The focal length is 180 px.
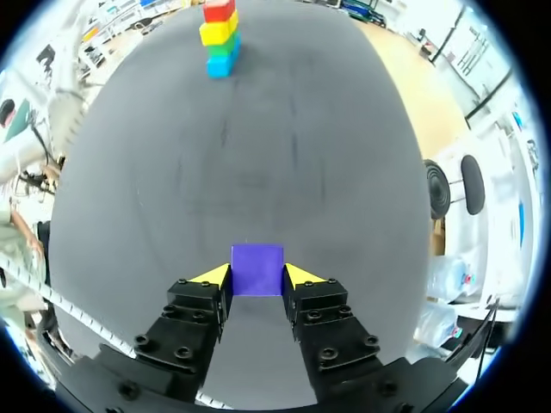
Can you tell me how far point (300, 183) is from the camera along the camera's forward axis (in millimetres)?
191

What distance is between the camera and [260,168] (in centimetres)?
19.5

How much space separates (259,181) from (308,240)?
3.15 inches

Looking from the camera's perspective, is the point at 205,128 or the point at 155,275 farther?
the point at 205,128

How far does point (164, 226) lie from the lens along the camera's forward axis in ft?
0.595

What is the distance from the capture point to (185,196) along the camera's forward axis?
0.619ft

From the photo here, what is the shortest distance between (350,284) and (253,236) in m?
0.119

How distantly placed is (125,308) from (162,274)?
94 mm

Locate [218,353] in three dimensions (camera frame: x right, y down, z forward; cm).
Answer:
(-5.3, 17.4, 14.8)

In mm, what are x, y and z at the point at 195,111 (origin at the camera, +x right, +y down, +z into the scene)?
(-95, -123, 215)

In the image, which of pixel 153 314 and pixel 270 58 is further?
pixel 270 58

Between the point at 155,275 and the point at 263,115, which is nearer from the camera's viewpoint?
the point at 155,275

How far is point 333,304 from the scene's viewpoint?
0.065 metres

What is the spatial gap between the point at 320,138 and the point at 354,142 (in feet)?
0.153

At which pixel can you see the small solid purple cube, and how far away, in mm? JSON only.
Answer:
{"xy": [256, 266], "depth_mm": 97}

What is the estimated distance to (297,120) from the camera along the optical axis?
210 millimetres

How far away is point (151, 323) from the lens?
0.505ft

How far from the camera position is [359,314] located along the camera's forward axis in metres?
0.158
